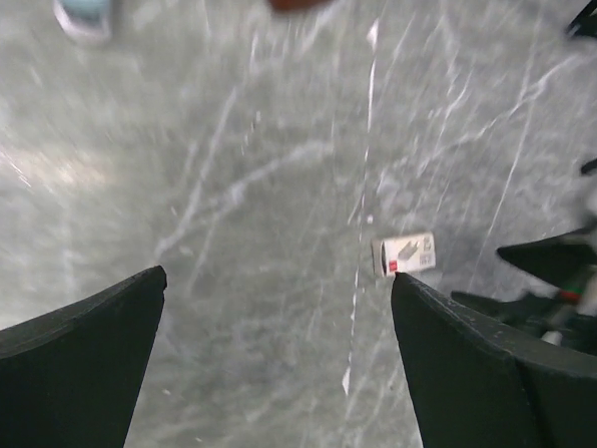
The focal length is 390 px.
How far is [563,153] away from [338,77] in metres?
0.31

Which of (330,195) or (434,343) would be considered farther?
(330,195)

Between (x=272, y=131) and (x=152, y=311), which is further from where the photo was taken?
(x=272, y=131)

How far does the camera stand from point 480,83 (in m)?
0.40

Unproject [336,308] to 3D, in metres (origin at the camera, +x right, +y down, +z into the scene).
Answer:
(0.031, 0.071, 0.329)

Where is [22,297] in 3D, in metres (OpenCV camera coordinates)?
(-0.168, 0.045, 0.233)

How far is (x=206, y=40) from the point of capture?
28.2 cm

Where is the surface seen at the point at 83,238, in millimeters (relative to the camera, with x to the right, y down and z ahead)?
(-138, 9, 247)

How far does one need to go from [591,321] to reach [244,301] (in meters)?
0.22

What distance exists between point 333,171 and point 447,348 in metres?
0.25

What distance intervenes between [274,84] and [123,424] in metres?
0.26

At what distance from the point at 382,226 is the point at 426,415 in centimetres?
25.1

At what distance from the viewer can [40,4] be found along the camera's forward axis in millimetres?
238

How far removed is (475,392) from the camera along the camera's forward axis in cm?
7.8

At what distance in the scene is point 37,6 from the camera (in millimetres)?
237

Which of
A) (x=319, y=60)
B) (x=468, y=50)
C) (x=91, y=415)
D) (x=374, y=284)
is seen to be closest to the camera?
(x=91, y=415)

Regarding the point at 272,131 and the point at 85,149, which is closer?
the point at 85,149

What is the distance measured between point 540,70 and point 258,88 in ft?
1.13

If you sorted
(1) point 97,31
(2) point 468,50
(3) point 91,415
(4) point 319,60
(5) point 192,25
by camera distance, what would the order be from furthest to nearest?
(2) point 468,50 > (4) point 319,60 > (5) point 192,25 > (1) point 97,31 > (3) point 91,415

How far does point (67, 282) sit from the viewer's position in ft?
0.80

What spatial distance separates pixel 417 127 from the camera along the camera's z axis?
36.7 cm

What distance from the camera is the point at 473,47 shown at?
40.0 centimetres

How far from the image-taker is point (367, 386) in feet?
1.12
